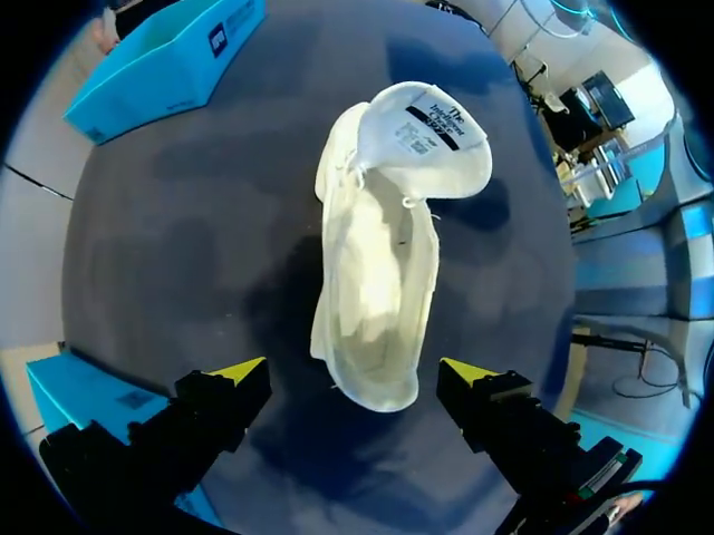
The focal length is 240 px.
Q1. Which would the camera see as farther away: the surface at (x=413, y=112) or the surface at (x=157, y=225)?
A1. Farther: the surface at (x=157, y=225)

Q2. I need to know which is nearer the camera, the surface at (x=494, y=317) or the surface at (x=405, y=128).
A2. The surface at (x=405, y=128) is in front.

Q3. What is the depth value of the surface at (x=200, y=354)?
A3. The surface at (x=200, y=354) sits about 21.2 cm away.

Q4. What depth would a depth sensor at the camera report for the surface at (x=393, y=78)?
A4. Approximately 27.7 cm.

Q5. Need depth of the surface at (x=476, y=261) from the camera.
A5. Somewhere near 26.5 cm.

